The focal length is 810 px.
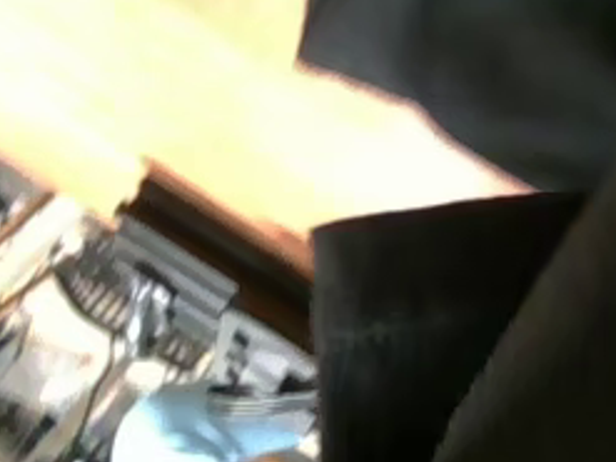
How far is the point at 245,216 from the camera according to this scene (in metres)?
0.292

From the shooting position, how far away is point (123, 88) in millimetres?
277

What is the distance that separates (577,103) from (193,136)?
6.05 inches

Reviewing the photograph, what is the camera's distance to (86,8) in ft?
0.843

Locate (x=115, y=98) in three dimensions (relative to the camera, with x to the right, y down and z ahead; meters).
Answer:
(-0.062, -0.043, 0.284)

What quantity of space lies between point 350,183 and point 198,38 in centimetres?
5.8

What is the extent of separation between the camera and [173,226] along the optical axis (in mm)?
307

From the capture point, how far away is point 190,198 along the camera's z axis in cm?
30.5

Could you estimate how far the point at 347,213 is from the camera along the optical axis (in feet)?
0.831

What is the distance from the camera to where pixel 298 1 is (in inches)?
8.00

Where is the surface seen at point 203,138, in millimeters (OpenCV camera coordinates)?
(-32, -29, 271)

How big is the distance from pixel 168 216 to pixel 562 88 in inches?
7.49

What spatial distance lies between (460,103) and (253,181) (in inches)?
4.90

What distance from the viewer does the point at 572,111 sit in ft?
0.482

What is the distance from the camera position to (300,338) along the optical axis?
0.280 meters

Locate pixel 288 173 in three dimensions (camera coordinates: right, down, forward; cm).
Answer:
(-0.5, -1.7, 25.8)
